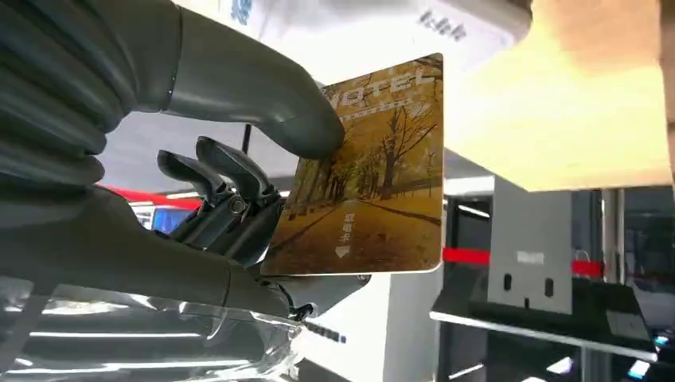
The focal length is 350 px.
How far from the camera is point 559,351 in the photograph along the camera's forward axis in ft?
10.51

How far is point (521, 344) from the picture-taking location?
3364mm
